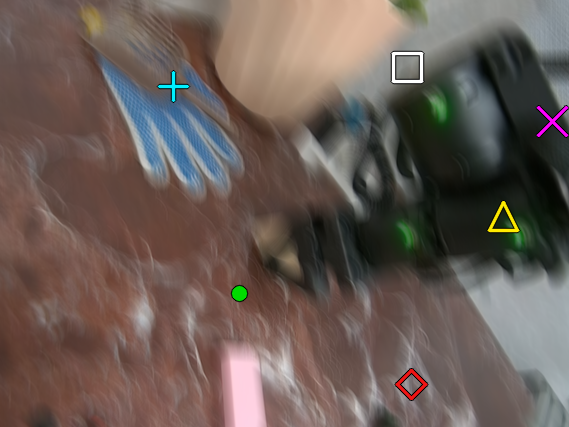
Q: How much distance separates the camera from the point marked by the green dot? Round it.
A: The image puts the point marked by the green dot at a depth of 30cm.
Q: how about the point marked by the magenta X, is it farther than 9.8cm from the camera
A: Yes.
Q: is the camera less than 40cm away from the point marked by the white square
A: No.
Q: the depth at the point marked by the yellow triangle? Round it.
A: The image puts the point marked by the yellow triangle at a depth of 23cm.
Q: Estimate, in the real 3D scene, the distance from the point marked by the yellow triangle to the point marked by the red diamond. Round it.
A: The point marked by the yellow triangle and the point marked by the red diamond sit about 26cm from each other.
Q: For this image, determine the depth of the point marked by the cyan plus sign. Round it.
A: The distance from the camera to the point marked by the cyan plus sign is 36cm.
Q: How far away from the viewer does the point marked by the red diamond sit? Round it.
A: The z-distance from the camera to the point marked by the red diamond is 41cm.
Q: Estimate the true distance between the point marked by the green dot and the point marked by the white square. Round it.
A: A string stretched from the point marked by the green dot to the point marked by the white square would measure 60cm.
